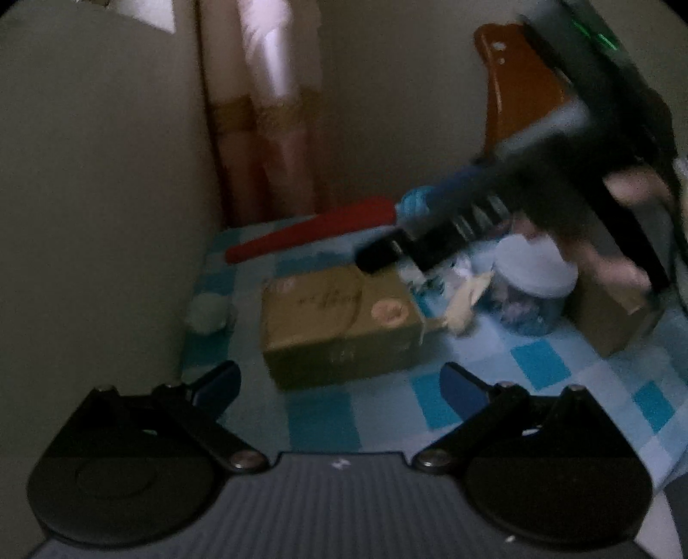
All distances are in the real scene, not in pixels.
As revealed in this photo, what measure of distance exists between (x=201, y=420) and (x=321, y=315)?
19.0 cm

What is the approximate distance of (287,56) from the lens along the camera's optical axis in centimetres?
42.7

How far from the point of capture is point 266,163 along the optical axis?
574 mm

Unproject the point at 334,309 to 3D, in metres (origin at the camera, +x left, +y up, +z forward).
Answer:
(0.006, -0.017, 0.269)

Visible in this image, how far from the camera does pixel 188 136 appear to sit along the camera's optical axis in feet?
1.37

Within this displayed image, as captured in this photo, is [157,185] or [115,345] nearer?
[115,345]

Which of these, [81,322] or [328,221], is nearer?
[81,322]

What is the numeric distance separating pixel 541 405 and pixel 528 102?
132.2 cm

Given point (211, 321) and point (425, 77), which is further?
point (425, 77)

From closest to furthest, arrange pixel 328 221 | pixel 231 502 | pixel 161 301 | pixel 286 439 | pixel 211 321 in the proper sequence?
pixel 231 502
pixel 286 439
pixel 161 301
pixel 211 321
pixel 328 221

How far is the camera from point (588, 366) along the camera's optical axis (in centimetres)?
25.7

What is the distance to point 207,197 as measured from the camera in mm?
518

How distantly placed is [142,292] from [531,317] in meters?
0.38

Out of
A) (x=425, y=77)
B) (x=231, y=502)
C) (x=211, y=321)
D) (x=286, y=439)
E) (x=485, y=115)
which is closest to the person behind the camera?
(x=231, y=502)

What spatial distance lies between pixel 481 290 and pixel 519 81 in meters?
1.13

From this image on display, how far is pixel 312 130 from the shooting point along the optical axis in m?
0.61

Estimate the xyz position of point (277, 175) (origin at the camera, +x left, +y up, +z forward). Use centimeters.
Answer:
(12.0, 21.4, 56.9)

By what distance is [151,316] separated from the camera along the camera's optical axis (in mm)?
262

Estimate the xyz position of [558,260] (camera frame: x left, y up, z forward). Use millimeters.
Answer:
(-235, 31, 287)

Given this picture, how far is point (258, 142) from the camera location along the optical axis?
556 mm

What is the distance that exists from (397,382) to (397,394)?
1.4 cm

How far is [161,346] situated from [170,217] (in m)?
0.16

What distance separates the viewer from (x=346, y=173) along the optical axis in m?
1.19
